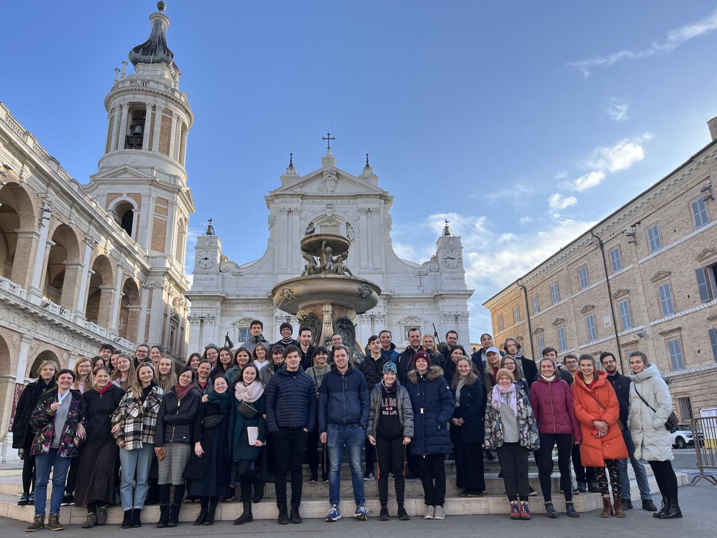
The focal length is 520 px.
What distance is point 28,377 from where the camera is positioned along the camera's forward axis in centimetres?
2078

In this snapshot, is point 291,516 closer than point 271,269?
Yes

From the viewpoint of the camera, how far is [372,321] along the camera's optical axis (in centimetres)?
3253

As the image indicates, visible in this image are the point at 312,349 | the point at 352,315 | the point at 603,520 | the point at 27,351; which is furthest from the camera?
the point at 27,351

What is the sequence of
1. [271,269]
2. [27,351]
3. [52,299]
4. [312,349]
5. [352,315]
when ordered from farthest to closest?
1. [271,269]
2. [52,299]
3. [27,351]
4. [352,315]
5. [312,349]

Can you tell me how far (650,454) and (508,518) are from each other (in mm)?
1628

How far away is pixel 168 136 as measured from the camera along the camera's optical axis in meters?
38.8

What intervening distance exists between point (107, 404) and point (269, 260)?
97.4ft

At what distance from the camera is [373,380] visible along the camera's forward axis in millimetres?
6965

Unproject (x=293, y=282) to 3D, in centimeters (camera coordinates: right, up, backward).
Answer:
(-125, -26, -999)

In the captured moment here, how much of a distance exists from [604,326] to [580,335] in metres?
2.28

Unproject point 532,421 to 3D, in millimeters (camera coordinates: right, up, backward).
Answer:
(1868, -1637, -5609)

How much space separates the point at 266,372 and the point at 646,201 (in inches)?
1002

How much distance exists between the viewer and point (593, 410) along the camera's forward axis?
5668mm

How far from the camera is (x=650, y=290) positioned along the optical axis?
2561cm

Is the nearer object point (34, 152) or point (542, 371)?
point (542, 371)

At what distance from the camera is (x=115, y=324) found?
1133 inches

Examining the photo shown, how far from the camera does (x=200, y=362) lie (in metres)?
6.33

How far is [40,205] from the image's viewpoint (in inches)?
859

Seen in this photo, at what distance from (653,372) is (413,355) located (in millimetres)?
2860

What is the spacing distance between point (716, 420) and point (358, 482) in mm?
7908

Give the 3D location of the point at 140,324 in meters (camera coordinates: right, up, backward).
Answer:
(-13.78, -3.50, -33.09)

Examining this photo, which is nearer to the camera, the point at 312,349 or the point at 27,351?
the point at 312,349
